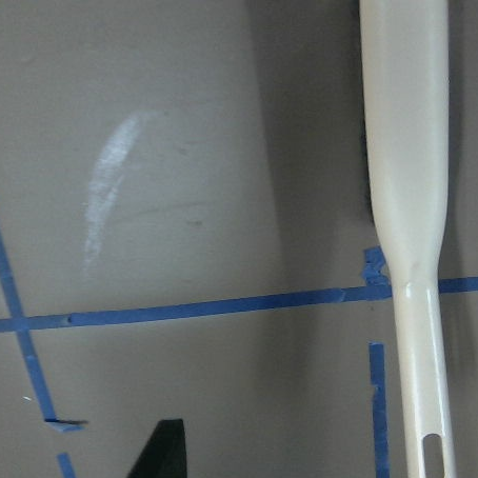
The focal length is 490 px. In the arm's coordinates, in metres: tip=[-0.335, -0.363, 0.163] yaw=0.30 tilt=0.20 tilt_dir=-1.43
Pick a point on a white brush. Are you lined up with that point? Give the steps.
White brush: at (403, 32)
Where the gripper would land: (321, 268)
Error right in the image ≈ 0.037 m
Error up in the image ≈ 0.131 m
Image right, in the arm's axes = (cos(yaw), sin(yaw)) = (cos(0.30), sin(0.30)) = (0.955, 0.296)
Image up, in the arm's axes = (-sin(yaw), cos(yaw)) = (-0.296, 0.955)
Move = error right × image right + error up × image up = 0.037 × (0.955, 0.296) + 0.131 × (-0.296, 0.955) = (-0.003, 0.136) m
New position = tip + move = (-0.335, -0.363) + (-0.003, 0.136) = (-0.338, -0.227) m
Distance to move = √((-0.003)² + 0.136²) = 0.136 m
Lined up (within 0.02 m)? 0.136 ≥ 0.02, so no
